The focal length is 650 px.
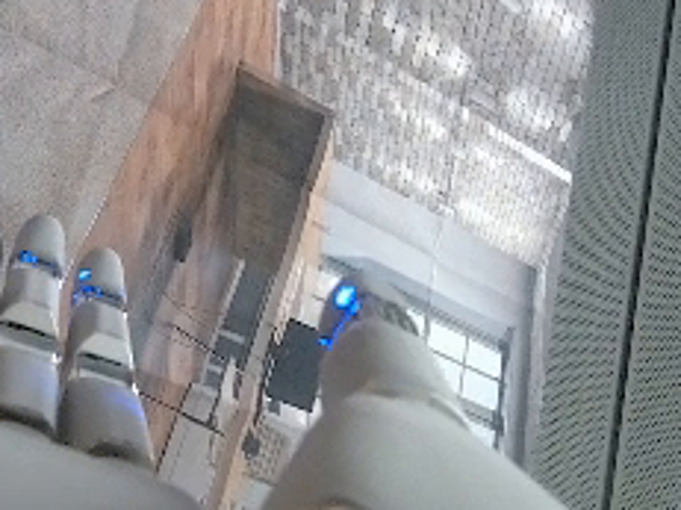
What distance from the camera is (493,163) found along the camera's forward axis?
34.26 inches

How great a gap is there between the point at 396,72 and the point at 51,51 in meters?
0.397

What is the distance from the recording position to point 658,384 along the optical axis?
1540 mm

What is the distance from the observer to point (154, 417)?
1.863 ft

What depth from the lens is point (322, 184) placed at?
70.9 centimetres

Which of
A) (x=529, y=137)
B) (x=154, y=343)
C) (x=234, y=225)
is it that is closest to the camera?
(x=154, y=343)

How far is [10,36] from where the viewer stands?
1.682 feet

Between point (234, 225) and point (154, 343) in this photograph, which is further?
point (234, 225)

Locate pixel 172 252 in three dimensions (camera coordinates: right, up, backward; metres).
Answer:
(-0.156, 0.003, -0.593)

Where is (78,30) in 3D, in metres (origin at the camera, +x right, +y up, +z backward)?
(-0.234, 0.189, -0.553)

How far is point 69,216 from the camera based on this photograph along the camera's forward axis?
53.2 cm

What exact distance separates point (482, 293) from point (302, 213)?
255 millimetres

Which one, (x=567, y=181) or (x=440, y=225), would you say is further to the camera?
(x=567, y=181)

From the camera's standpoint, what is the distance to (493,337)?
843mm

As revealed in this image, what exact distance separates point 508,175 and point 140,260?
491 millimetres

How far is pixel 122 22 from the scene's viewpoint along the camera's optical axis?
581 mm

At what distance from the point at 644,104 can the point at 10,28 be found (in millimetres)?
1626

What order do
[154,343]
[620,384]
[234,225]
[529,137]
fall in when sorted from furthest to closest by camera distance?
1. [620,384]
2. [529,137]
3. [234,225]
4. [154,343]

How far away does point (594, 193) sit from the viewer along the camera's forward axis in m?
1.822

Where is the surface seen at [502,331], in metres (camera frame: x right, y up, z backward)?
(0.172, -0.083, -0.852)

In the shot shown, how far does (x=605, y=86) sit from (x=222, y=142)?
1501 millimetres

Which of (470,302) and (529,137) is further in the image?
(529,137)

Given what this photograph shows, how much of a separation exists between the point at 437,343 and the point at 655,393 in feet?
2.977
